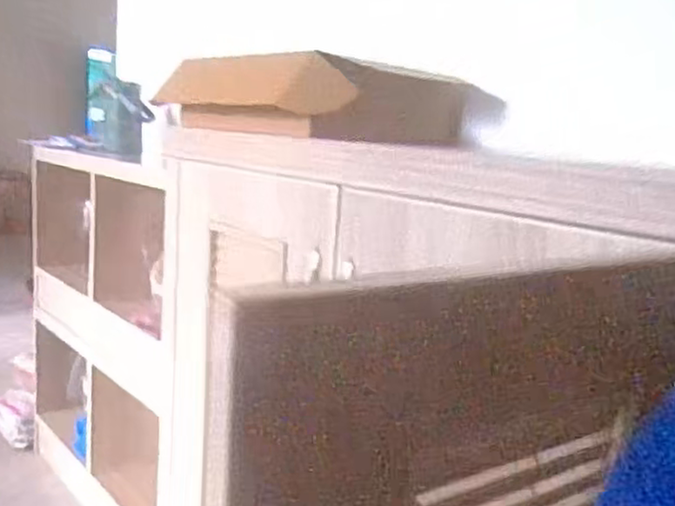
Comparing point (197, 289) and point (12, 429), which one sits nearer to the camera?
point (197, 289)

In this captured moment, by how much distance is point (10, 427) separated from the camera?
6.644 feet

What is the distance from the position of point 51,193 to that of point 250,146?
1120 millimetres

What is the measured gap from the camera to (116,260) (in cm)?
161.2

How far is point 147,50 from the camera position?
2112 millimetres

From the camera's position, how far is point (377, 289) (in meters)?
0.630

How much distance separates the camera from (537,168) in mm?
605

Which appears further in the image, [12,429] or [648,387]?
[12,429]

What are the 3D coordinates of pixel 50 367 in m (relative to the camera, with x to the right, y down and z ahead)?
(-0.846, 0.338, 1.993)

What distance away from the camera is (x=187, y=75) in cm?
110.3

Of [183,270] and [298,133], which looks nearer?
[298,133]

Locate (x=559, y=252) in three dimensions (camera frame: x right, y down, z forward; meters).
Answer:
(0.195, 0.000, 0.592)

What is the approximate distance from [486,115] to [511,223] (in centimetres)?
44.5

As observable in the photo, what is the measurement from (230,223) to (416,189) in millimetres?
410

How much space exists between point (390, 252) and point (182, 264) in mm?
490

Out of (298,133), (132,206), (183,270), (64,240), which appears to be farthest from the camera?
(64,240)

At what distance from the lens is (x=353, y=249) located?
806 millimetres

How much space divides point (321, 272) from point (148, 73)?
58.96 inches

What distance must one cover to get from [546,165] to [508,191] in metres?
0.045

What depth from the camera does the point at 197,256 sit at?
1087 mm

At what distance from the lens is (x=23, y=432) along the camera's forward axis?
6.641ft

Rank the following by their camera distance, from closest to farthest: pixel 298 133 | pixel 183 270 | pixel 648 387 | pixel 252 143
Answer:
pixel 648 387
pixel 298 133
pixel 252 143
pixel 183 270

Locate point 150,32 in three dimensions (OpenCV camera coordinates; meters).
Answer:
(-0.580, -0.683, 2.091)
